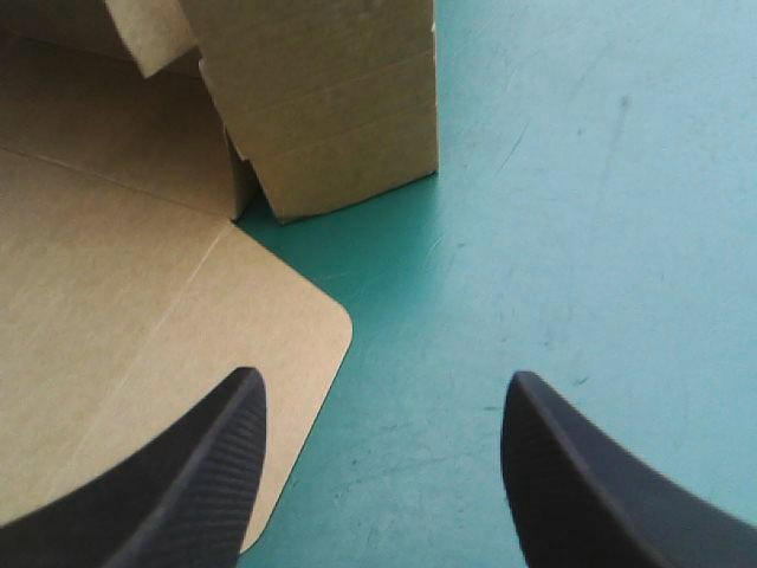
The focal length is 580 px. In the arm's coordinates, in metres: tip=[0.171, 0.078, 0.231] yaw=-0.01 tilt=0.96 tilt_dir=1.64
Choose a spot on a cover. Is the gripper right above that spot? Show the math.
Cover: pixel (248, 337)
Going straight down, the gripper lands at: (416, 535)
Error right in the image ~ -0.083 m
Error up in the image ~ 0.091 m
Image right, in the arm's axes = (cos(yaw), sin(yaw)) = (cos(-0.01), sin(-0.01)) = (1.000, -0.010)
Image up, in the arm's axes = (-sin(yaw), cos(yaw)) = (0.010, 1.000)
Move = error right * image right + error up * image up = -0.083 * (1.000, -0.010) + 0.091 * (0.010, 1.000) = (-0.082, 0.092) m
Target = tip + move = (0.171, 0.078) + (-0.082, 0.092) = (0.089, 0.170) m
Distance to move = sqrt((-0.082)**2 + 0.092**2) = 0.123 m
Lined up (within 0.02 m)? 0.123 >= 0.02, so no
